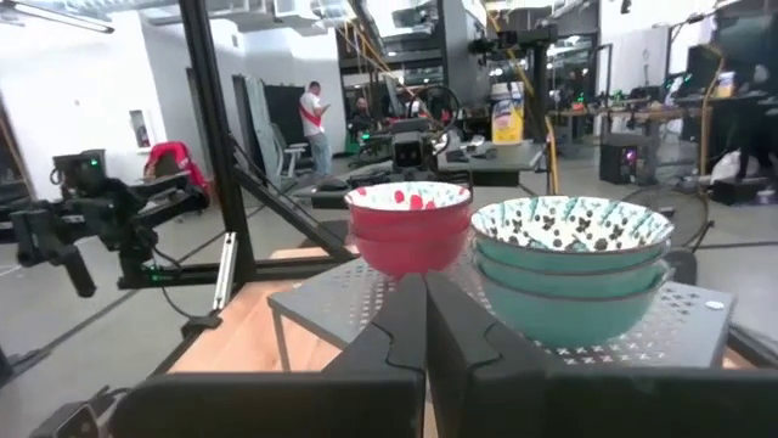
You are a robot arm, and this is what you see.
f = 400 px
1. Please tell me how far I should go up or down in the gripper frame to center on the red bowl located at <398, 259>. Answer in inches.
3.8 in down
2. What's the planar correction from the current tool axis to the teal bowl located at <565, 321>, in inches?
3.5 in to the right; 2.9 in down
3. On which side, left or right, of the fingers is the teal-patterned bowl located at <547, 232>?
right
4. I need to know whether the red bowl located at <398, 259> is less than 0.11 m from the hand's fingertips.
no
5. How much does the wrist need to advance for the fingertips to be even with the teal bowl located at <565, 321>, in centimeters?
8.9 cm
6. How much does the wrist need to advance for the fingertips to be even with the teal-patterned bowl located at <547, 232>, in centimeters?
18.8 cm
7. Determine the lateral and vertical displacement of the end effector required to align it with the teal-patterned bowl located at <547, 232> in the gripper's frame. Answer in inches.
4.5 in to the right; 2.4 in down
